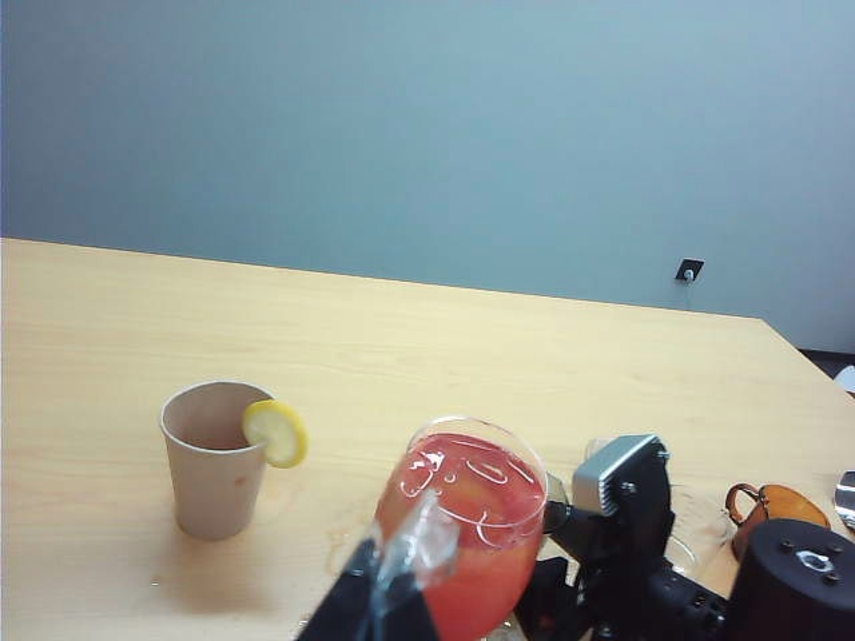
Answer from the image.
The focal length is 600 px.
The distance separating the lemon slice from the fingertips is 0.313 m.
Measured along the approach axis, the fingertips are short of the goblet by 0.109 m.
The lateral correction needed for the goblet is to the right.
